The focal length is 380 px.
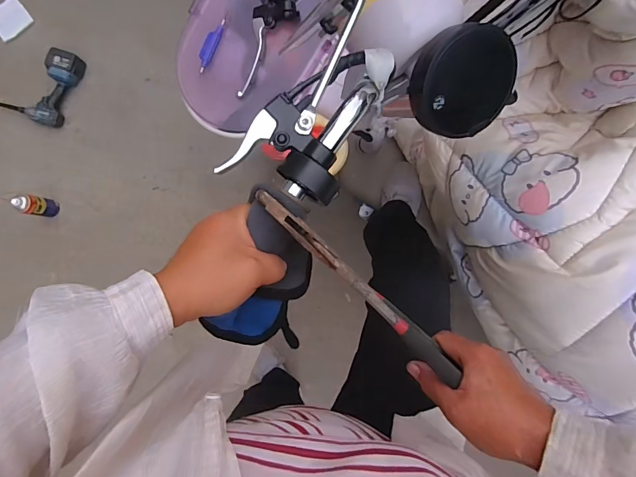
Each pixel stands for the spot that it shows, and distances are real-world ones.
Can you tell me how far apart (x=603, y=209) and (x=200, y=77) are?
0.672 meters

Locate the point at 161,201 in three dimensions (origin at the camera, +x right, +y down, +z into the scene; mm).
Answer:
(-574, -135, 1343)

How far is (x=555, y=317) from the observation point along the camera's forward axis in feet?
2.139

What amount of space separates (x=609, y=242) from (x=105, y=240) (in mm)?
1411

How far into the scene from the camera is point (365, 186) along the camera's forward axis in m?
1.092

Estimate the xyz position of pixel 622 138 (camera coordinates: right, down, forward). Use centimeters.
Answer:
(44.5, -15.1, 61.0)

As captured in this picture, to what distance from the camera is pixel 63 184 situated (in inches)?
52.88

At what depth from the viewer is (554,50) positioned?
0.585 meters

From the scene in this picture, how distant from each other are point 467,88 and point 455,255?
0.523m

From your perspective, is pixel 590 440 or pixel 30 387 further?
pixel 590 440

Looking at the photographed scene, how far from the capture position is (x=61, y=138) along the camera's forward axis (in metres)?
1.339

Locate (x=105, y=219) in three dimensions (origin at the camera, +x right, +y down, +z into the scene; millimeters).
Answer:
(-790, -74, 1348)

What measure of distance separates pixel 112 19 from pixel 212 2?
1.077 meters

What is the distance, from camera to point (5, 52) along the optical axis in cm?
135.3

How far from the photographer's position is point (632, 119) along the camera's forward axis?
1.976ft

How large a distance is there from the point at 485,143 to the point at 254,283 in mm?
528

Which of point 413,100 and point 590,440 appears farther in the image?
point 413,100

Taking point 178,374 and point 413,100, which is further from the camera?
point 413,100

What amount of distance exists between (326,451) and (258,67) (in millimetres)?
615

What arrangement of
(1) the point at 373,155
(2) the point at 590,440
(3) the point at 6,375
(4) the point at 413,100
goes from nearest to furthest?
1. (3) the point at 6,375
2. (2) the point at 590,440
3. (4) the point at 413,100
4. (1) the point at 373,155

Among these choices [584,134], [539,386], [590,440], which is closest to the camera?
[590,440]

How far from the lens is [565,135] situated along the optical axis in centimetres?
64.5

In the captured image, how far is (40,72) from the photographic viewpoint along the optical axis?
1358 millimetres
